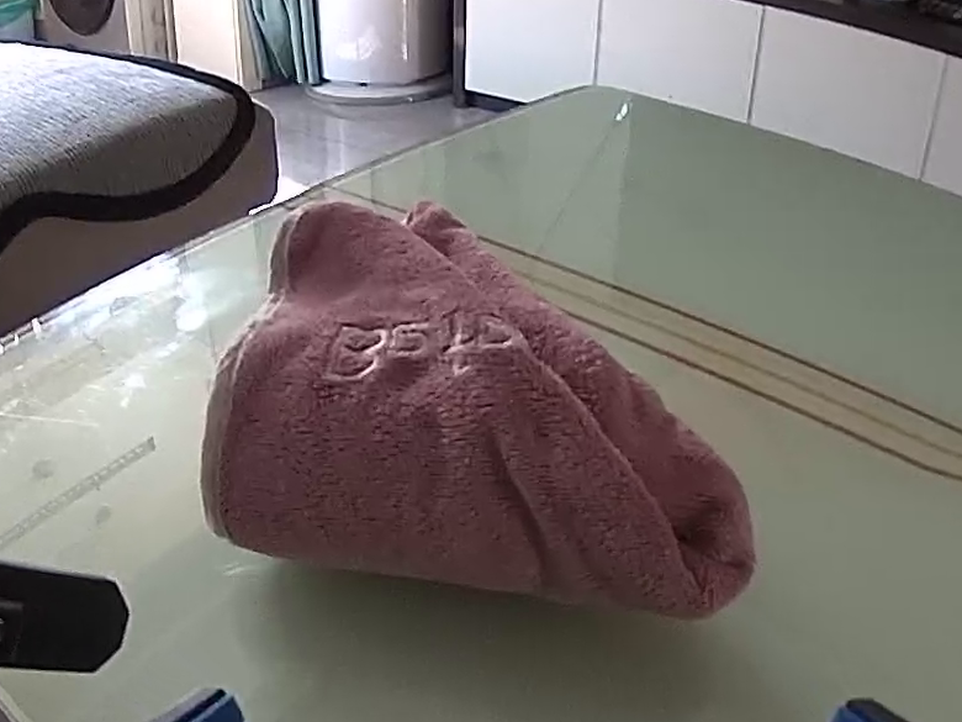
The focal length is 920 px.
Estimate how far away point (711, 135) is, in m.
0.675
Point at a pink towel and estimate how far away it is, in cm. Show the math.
Pixel: (402, 416)
Edge pixels: (222, 361), (689, 431)
Size in pixels = sqrt((689 - 222)^2 + (431 - 361)^2) = 472 px
Real size: about 15.3 cm
Distance from the camera = focal length * real size / size in pixels = 920 * 15.3 / 472 = 29.8 cm
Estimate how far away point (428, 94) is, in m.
2.199
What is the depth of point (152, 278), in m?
0.469
